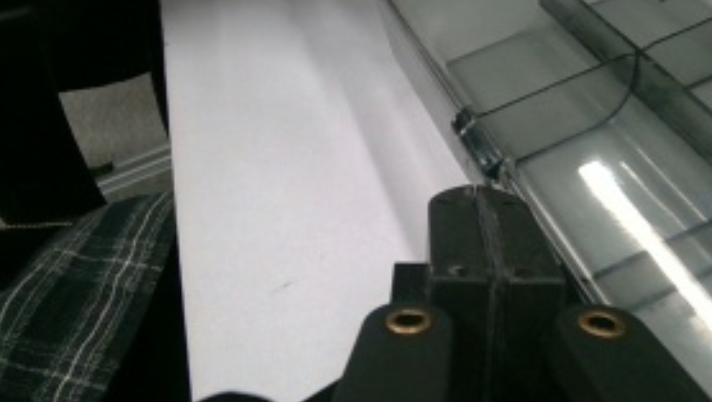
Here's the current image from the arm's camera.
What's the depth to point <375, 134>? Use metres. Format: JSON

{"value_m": 0.208}

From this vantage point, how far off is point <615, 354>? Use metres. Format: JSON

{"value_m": 0.060}

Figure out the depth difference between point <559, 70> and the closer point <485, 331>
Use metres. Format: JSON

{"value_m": 0.123}

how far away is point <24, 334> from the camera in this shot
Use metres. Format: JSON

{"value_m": 0.256}

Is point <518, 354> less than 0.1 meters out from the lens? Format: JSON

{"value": true}

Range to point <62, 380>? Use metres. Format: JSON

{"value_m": 0.241}

